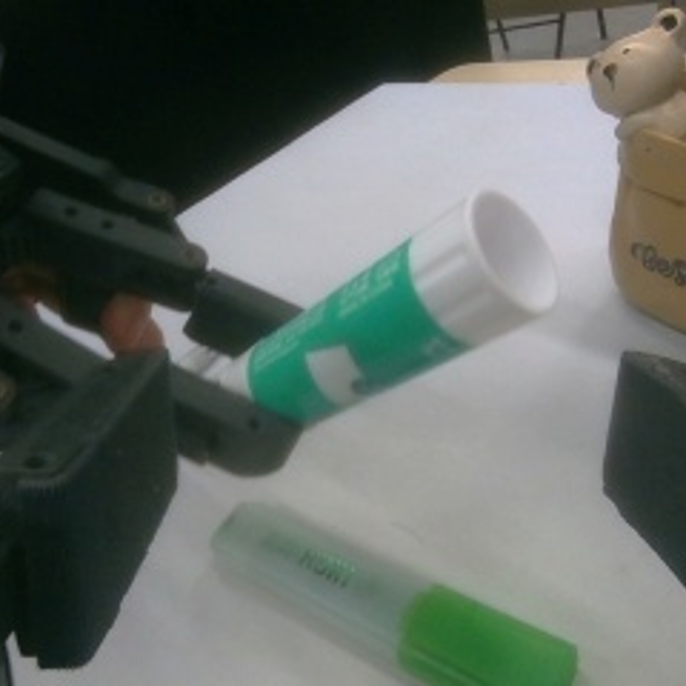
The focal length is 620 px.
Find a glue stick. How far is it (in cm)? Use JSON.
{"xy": [461, 281], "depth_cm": 10.6}
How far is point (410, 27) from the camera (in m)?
1.15
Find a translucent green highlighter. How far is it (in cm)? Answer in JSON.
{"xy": [450, 638], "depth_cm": 15.9}
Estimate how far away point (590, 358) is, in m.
0.24
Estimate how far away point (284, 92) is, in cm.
101.1
